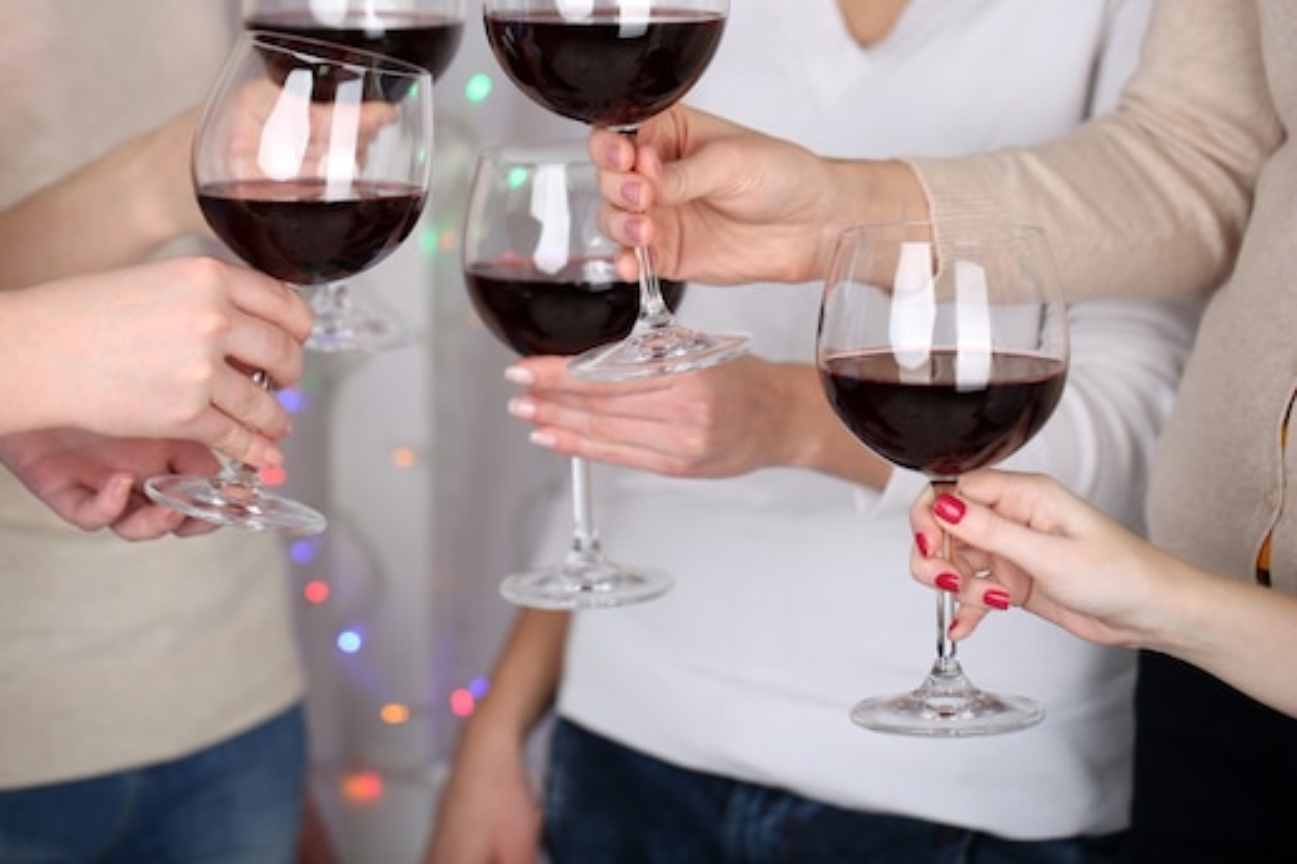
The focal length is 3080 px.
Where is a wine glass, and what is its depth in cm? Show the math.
Position in the image: (943, 394)
Edge pixels: (943, 238), (948, 731)
Apparent span = √((948 - 943)² + (731 - 238)²) = 493 px
Physical span ≈ 20.0 cm
Depth = focal length × physical span / apparent span = 3080 × 20.0 / 493 = 124.9 cm
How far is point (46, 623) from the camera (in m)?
1.740
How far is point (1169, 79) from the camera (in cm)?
150.4
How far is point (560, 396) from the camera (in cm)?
148.8
